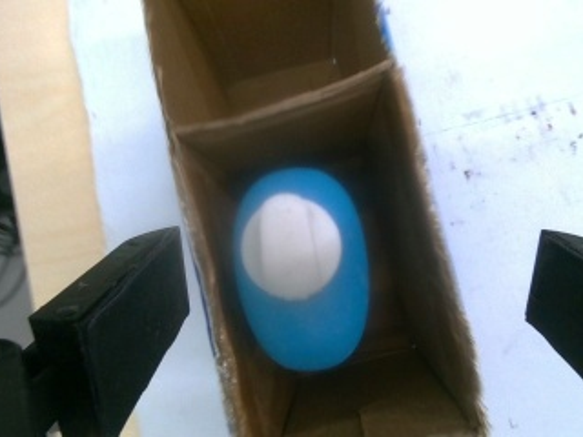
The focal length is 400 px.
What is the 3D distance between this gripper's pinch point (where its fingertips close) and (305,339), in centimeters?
5.4

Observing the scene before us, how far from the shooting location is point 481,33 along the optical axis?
0.321m

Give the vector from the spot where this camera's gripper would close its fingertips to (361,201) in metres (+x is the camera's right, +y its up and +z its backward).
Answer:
(0.039, 0.021, -0.199)

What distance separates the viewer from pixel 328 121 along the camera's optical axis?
0.196 meters

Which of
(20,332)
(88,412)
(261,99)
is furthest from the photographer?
(20,332)

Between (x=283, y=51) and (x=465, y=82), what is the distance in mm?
151

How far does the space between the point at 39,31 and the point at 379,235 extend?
0.364 metres

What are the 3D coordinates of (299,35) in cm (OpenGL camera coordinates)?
(0.6, 13.7, -29.6)

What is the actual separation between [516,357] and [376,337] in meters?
0.110

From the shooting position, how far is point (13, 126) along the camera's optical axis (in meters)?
0.381

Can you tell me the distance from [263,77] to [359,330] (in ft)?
0.808

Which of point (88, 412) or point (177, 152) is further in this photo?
point (177, 152)

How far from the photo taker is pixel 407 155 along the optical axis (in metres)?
0.165

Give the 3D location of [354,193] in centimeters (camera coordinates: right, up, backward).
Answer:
(5.0, 2.0, -31.4)

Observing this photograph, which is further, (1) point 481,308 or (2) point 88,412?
(1) point 481,308

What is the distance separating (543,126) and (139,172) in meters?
0.340

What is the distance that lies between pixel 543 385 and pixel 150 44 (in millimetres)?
344

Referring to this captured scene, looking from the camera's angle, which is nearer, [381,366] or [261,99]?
[381,366]

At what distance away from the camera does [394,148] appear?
186 mm

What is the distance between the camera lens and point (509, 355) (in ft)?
0.962

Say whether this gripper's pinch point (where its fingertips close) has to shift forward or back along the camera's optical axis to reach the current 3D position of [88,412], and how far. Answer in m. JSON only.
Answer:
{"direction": "back", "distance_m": 0.048}

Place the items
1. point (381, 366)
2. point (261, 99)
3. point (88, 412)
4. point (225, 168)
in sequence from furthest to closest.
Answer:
point (261, 99) → point (381, 366) → point (225, 168) → point (88, 412)

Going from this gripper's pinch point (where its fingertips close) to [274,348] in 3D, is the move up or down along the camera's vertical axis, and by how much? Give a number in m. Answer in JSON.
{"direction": "down", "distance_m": 0.044}

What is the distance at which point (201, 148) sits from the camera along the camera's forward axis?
0.180 meters

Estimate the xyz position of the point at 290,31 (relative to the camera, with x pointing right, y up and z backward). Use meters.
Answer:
(0.000, 0.136, -0.289)

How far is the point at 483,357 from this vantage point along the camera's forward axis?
0.295 m

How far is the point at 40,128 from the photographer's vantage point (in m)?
0.376
